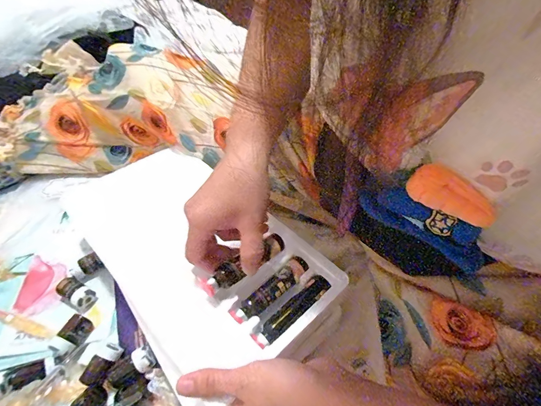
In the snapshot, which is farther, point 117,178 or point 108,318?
point 117,178

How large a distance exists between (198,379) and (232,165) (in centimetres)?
16.6

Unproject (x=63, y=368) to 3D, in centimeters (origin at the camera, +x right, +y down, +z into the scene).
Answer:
(-20.0, 16.2, 34.4)

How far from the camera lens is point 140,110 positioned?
45.2cm

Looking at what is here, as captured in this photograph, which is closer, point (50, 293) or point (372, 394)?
point (372, 394)

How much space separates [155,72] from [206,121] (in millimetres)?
95

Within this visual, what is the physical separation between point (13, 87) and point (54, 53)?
0.296 feet

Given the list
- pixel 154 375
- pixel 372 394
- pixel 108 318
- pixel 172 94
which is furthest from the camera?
pixel 172 94

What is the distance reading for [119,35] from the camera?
0.73 m

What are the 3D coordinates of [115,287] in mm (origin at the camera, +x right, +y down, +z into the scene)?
(-176, 97, 399)

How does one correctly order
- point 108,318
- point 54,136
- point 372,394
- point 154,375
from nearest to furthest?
1. point 372,394
2. point 154,375
3. point 108,318
4. point 54,136

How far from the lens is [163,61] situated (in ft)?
1.47

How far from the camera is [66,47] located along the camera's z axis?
63.8 cm

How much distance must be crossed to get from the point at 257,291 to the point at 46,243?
31.1 cm

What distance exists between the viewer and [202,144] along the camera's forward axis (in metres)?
0.43

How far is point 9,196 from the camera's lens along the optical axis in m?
0.51

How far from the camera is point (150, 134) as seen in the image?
1.518ft

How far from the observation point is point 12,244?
457 mm

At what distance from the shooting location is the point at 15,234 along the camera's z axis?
46.6 centimetres

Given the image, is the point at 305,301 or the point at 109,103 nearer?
the point at 305,301

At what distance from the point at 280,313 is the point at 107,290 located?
21.8 centimetres

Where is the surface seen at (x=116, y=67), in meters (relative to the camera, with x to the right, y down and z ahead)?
(-0.202, -0.180, 0.461)

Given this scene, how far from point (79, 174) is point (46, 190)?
1.86 inches
